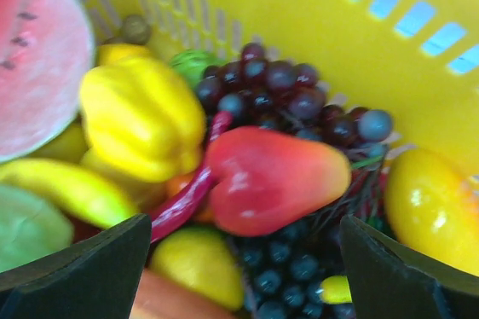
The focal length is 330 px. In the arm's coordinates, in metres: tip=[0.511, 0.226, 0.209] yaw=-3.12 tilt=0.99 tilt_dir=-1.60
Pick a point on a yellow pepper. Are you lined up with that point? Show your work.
Yellow pepper: at (141, 114)
Spot straight below the gripper: (241, 223)
Error right in the image ≈ -0.060 m
Error up in the image ≈ 0.062 m
Image right, in the arm's axes = (cos(yaw), sin(yaw)) = (cos(-3.12), sin(-3.12)) = (-1.000, -0.022)
Image up, in the arm's axes = (-sin(yaw), cos(yaw)) = (0.022, -1.000)
Move = error right · image right + error up · image up = -0.060 · (-1.000, -0.022) + 0.062 · (0.022, -1.000) = (0.061, -0.061) m
New position = tip + move = (0.511, 0.226) + (0.061, -0.061) = (0.572, 0.165) m
Distance to move = √(0.061² + (-0.061)²) = 0.086 m
Lined up (within 0.02 m)? 0.086 ≥ 0.02, so no
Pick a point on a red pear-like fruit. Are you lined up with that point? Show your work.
Red pear-like fruit: at (274, 178)
Spot straight below the gripper: (241, 223)
Error right in the image ≈ 0.017 m
Error up in the image ≈ 0.024 m
Image right, in the arm's axes = (cos(yaw), sin(yaw)) = (cos(-3.12), sin(-3.12)) = (-1.000, -0.022)
Image up, in the arm's axes = (-sin(yaw), cos(yaw)) = (0.022, -1.000)
Move = error right · image right + error up · image up = 0.017 · (-1.000, -0.022) + 0.024 · (0.022, -1.000) = (-0.016, -0.024) m
New position = tip + move = (0.511, 0.226) + (-0.016, -0.024) = (0.495, 0.202) m
Distance to move = √((-0.016)² + (-0.024)²) = 0.029 m
Lined up (within 0.02 m)? 0.029 ≥ 0.02, so no
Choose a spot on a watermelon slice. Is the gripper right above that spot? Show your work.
Watermelon slice: at (31, 63)
Spot straight below the gripper: (241, 223)
Error right in the image ≈ -0.143 m
Error up in the image ≈ 0.106 m
Image right, in the arm's axes = (cos(yaw), sin(yaw)) = (cos(-3.12), sin(-3.12)) = (-1.000, -0.022)
Image up, in the arm's axes = (-sin(yaw), cos(yaw)) = (0.022, -1.000)
Move = error right · image right + error up · image up = -0.143 · (-1.000, -0.022) + 0.106 · (0.022, -1.000) = (0.145, -0.103) m
New position = tip + move = (0.511, 0.226) + (0.145, -0.103) = (0.656, 0.123) m
Distance to move = √(0.145² + (-0.103)²) = 0.178 m
Lined up (within 0.02 m)? 0.178 ≥ 0.02, so no
